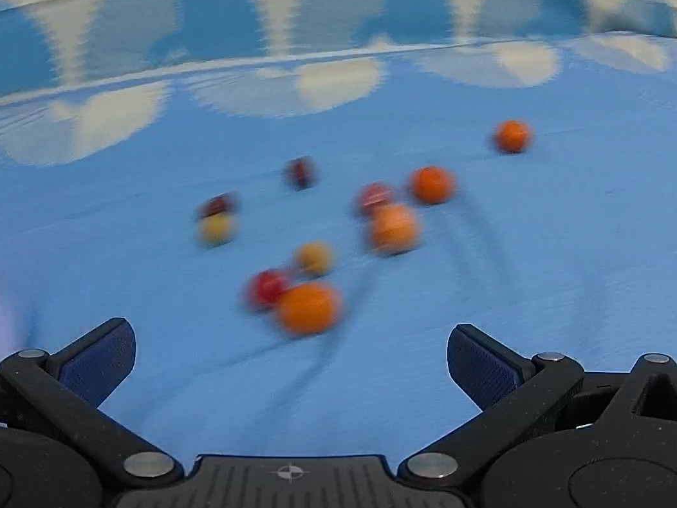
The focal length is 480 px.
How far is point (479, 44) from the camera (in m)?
0.705
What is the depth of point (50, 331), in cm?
34.2
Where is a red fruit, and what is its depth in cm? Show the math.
Pixel: (269, 284)
Endpoints: (251, 306), (280, 271)
Apparent size = √((280 - 251)² + (306 - 271)²) = 45 px
Actual size ≈ 3.3 cm
Depth = focal length · actual size / apparent size = 480 · 3.3 / 45 = 35.2 cm
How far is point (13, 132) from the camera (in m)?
0.592
